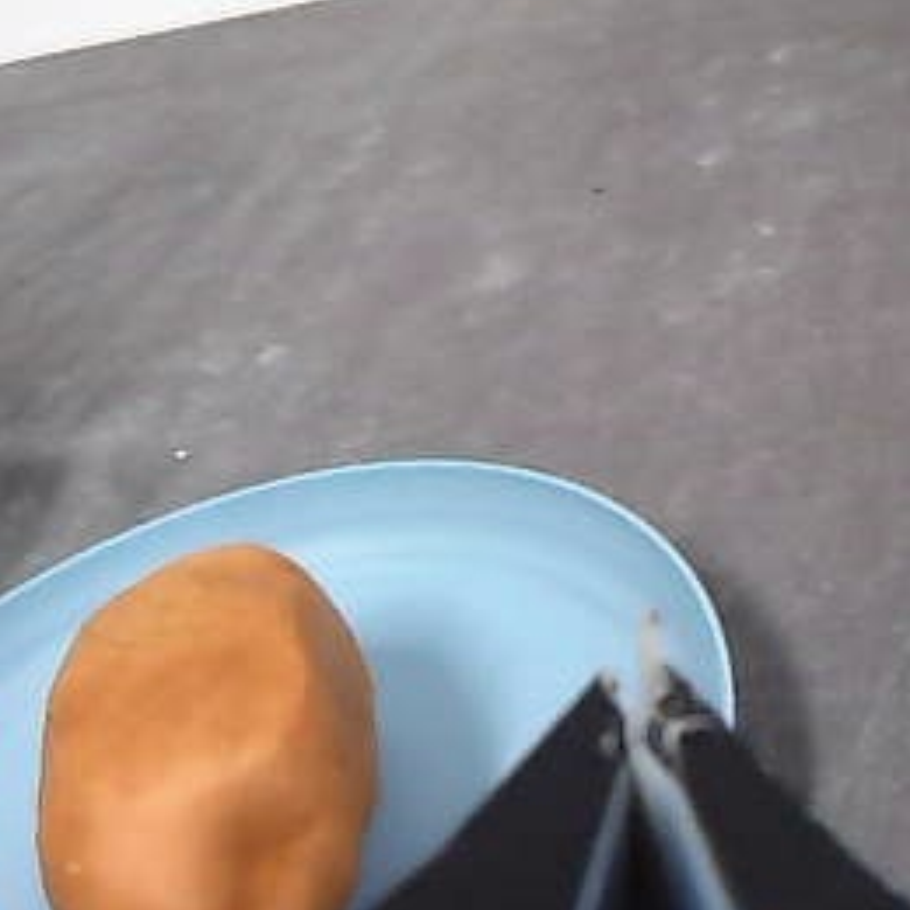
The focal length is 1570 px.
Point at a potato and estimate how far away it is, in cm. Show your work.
Location: (211, 747)
Edges: (43, 775), (376, 775)
Size in the image = 376 - 43 = 333 px
True size ~ 5.4 cm
Distance from the camera = focal length * true size / size in the image = 1570 * 5.4 / 333 = 25.5 cm
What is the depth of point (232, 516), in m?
0.372
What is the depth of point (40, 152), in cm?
70.7
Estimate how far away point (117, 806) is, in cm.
24.6
